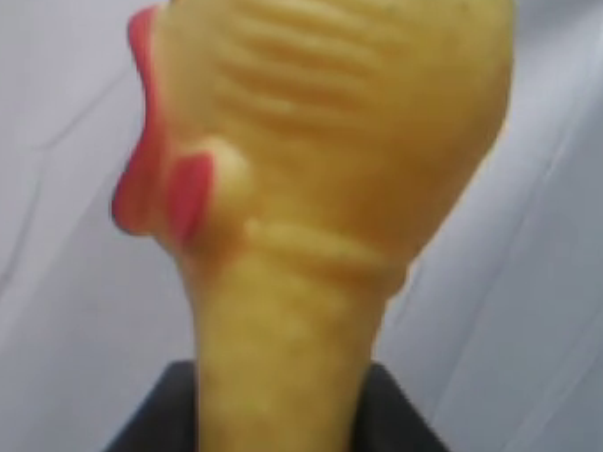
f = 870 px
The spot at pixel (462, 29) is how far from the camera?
I'd say 96 mm.
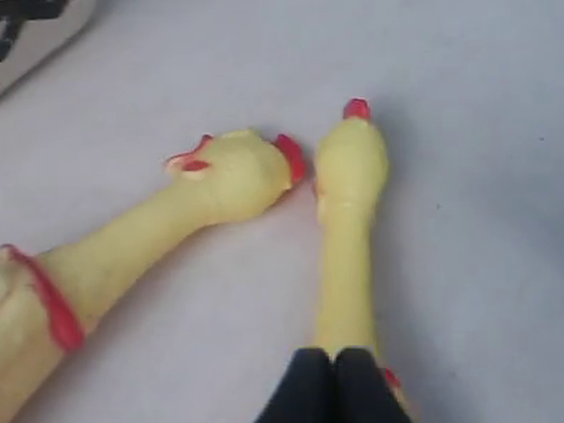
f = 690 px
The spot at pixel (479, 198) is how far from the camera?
I'd say 403 mm.
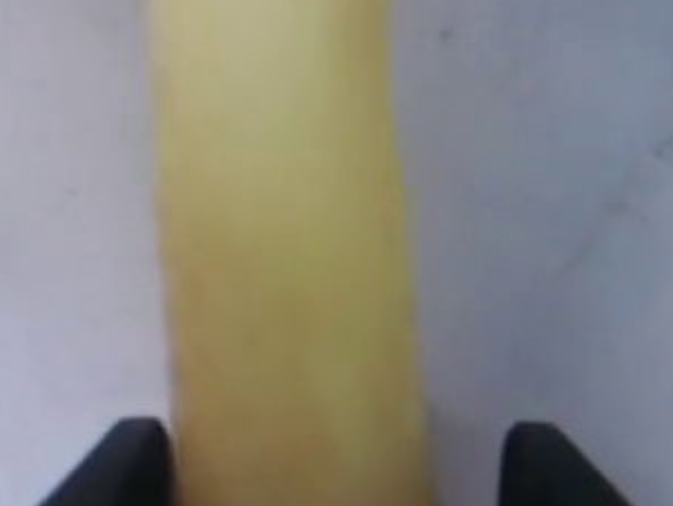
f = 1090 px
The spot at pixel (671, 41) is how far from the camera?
I'd say 140 mm.
